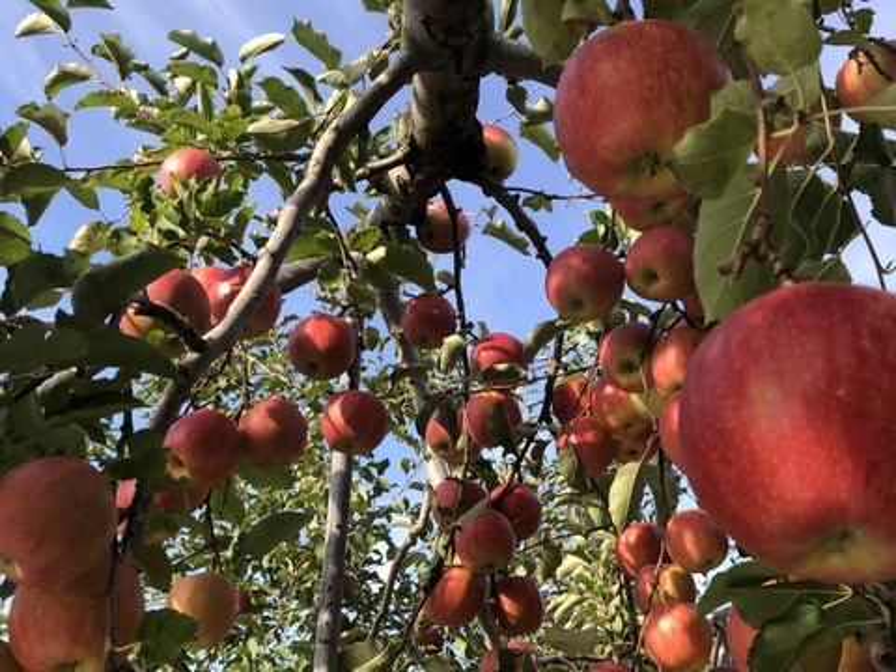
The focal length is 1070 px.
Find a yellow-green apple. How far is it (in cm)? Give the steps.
Pixel: (626, 90)
Opposite edges: (588, 187), (678, 23)
Apparent span = sqrt((678 - 588)^2 + (187 - 23)^2) = 187 px
Real span ≈ 7.7 cm
Distance = focal length * real span / apparent span = 1070 * 7.7 / 187 = 44.1 cm
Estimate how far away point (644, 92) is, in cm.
43.0
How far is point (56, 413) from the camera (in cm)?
47.8
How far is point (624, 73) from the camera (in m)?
0.436
